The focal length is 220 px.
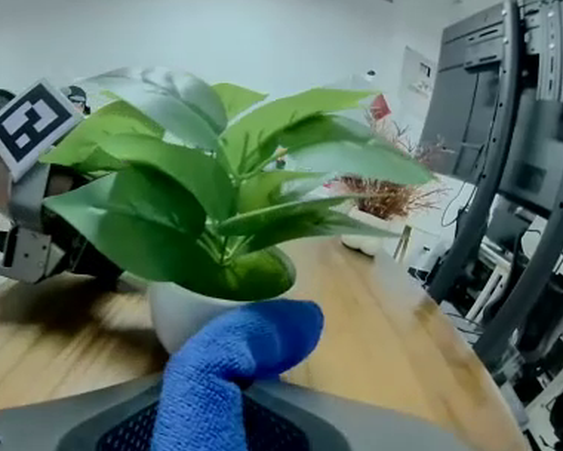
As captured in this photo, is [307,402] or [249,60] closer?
[307,402]

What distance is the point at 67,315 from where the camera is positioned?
0.402ft

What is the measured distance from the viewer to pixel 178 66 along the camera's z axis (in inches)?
64.32

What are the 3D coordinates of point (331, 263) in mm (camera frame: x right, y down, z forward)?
(88, 64, 400)

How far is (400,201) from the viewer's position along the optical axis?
0.435 m

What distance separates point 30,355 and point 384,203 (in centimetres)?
55.5

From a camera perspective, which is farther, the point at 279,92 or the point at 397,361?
the point at 279,92

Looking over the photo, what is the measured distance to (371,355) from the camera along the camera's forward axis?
0.207m

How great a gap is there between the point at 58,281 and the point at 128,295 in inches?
3.31

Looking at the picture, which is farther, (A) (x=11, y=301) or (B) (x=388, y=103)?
(B) (x=388, y=103)

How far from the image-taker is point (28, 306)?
0.352ft

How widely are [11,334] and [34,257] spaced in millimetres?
71

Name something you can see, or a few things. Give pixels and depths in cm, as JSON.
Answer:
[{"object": "blue cloth", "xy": [212, 414], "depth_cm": 5.4}]

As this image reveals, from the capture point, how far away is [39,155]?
90 mm

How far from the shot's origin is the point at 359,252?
505 millimetres

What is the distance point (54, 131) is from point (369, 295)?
15.62 inches

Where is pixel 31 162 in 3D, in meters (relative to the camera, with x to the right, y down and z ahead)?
(-0.152, -0.051, 0.087)

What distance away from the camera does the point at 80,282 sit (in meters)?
0.164
